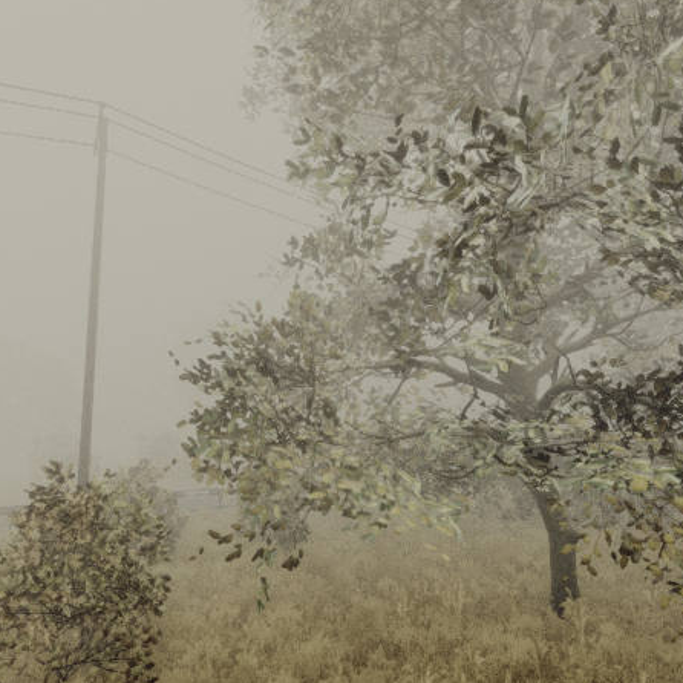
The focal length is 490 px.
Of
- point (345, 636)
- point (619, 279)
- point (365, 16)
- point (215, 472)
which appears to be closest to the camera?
point (215, 472)

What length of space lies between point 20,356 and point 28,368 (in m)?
1.89

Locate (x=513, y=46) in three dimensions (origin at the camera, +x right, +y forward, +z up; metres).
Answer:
(2.05, 6.16, 3.58)

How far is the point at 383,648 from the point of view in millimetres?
7809

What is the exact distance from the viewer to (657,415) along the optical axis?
6046 mm

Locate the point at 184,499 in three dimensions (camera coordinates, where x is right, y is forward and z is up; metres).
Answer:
(-7.45, 22.37, -7.42)

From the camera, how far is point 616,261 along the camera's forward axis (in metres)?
4.87

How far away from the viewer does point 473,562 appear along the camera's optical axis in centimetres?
1221

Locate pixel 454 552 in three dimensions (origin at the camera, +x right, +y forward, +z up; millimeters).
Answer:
(2637, 12344, -5103)

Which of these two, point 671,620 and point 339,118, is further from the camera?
point 671,620

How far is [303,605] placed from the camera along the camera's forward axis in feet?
29.4

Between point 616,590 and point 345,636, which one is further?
point 616,590

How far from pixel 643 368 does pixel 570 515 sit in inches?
274

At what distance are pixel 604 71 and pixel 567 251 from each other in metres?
10.6

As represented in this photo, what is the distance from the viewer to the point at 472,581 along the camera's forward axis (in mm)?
9455

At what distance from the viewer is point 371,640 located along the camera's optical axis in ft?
25.7

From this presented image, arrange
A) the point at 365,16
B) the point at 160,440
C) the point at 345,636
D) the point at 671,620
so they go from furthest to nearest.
the point at 160,440 → the point at 671,620 → the point at 345,636 → the point at 365,16

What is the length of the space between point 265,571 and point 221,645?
12.0ft

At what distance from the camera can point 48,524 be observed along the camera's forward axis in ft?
18.0

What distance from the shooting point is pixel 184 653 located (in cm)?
694

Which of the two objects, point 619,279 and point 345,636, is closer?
point 345,636

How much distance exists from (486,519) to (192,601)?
1103 cm
